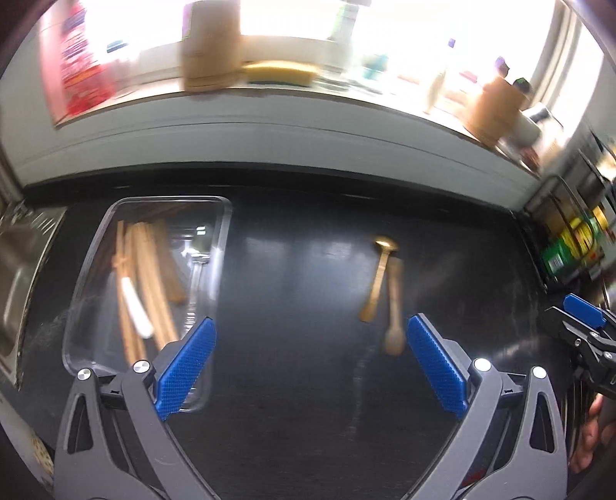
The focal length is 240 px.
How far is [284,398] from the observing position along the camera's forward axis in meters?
0.225

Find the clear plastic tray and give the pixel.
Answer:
[220,269]

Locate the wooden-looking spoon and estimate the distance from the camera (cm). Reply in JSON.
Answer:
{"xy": [395, 308], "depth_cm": 30.7}

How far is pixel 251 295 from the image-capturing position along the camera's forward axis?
0.946ft

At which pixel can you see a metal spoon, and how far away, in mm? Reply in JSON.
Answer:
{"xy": [198, 265], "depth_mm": 294}

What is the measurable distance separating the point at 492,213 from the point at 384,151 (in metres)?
0.358

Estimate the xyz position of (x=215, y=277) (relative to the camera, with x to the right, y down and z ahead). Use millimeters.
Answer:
(-104, 31, 250)

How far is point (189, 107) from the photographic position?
27.4cm

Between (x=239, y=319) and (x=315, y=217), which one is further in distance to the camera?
(x=315, y=217)

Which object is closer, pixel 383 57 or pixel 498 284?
pixel 383 57

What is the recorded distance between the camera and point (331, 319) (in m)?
0.287

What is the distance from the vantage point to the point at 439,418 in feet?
0.728

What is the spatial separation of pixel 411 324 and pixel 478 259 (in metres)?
0.411

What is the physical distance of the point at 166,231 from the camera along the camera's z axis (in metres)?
0.312

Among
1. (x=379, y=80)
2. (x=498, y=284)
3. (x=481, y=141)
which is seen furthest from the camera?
(x=498, y=284)

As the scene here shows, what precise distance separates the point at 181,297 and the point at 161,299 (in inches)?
1.12

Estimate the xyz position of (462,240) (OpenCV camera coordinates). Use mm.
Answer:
(317, -19, 411)

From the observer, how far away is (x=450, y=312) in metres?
0.316

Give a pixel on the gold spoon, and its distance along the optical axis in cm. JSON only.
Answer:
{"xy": [379, 279], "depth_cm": 33.0}

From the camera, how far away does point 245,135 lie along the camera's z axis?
32.8 cm

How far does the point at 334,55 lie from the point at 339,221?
27.4cm
